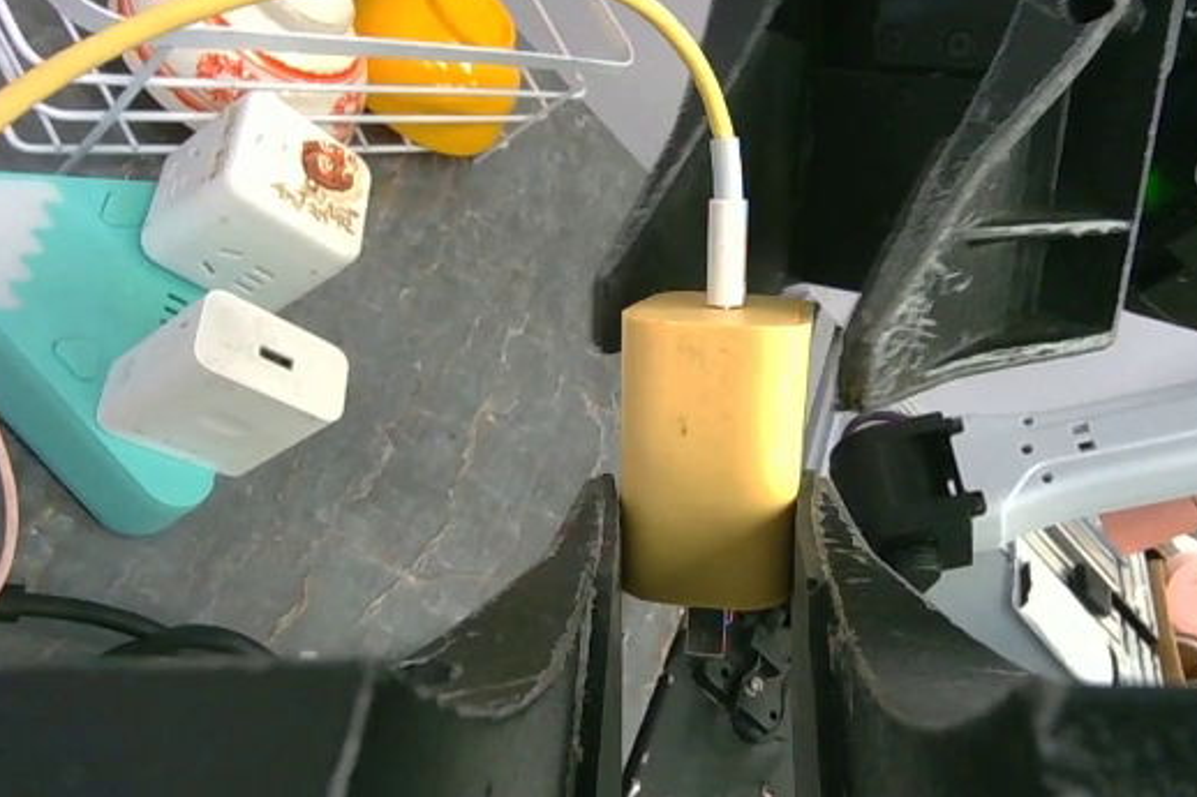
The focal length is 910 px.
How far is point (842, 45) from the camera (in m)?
0.199
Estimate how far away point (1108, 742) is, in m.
0.033
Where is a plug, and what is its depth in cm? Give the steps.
Location: (229, 386)
Edges: (129, 349), (331, 422)
Apparent size = √((331 - 129)² + (422 - 349)²) = 215 px
Actual size ≈ 6.9 cm
Depth = focal length · actual size / apparent size = 910 · 6.9 / 215 = 29.2 cm
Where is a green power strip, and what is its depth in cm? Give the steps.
Location: (70, 292)
Edges: (76, 178), (101, 521)
Apparent size = √((101 - 76)² + (521 - 178)²) = 344 px
Actual size ≈ 12.4 cm
Depth = focal length · actual size / apparent size = 910 · 12.4 / 344 = 32.8 cm
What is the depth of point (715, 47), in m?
0.176
